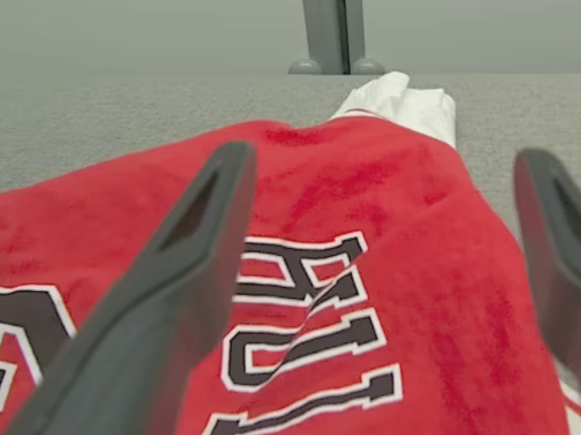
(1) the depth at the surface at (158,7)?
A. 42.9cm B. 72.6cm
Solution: B. 72.6cm
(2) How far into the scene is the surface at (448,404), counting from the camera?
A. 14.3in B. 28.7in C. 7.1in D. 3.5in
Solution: C. 7.1in
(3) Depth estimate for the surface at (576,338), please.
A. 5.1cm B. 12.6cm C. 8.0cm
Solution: C. 8.0cm
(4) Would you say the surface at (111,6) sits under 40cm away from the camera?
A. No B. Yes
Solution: A. No
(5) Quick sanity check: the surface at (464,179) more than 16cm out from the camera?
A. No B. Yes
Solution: B. Yes
